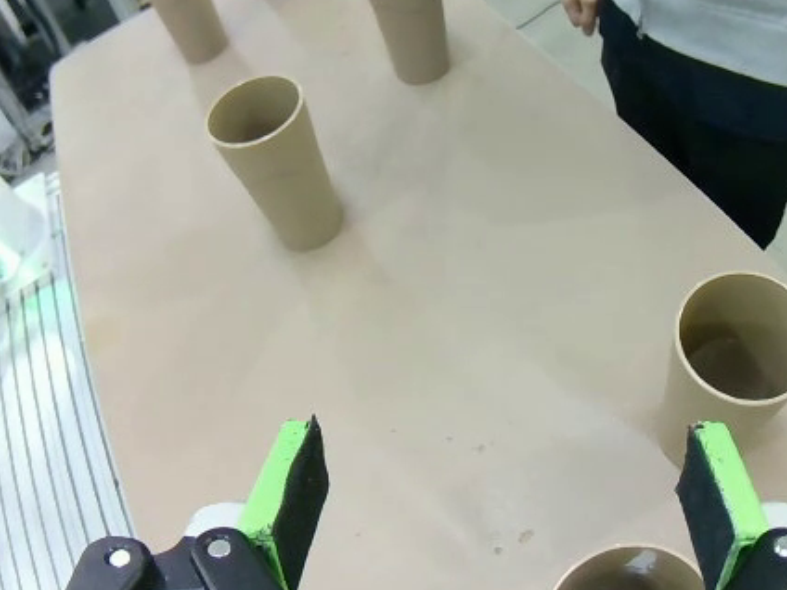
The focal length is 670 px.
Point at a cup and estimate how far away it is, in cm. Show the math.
Position in the image: (240, 121)
Edges: (237, 178), (318, 151)
Apparent span = √((318 - 237)² + (178 - 151)²) = 85 px
Real span ≈ 7.3 cm
Depth = focal length · real span / apparent span = 670 · 7.3 / 85 = 57.5 cm
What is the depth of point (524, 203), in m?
0.636
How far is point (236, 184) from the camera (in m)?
0.713
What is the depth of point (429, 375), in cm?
54.8
